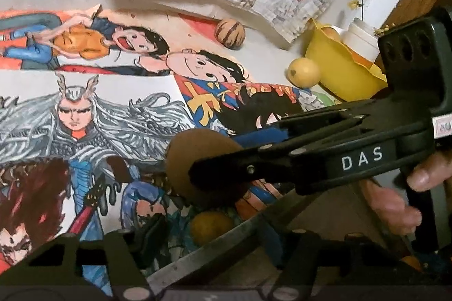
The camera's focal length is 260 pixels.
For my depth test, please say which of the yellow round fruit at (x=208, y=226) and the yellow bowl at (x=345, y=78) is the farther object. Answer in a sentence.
Of the two, the yellow round fruit at (x=208, y=226) and the yellow bowl at (x=345, y=78), the farther is the yellow bowl.

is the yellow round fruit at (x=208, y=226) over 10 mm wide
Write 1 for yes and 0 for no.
1

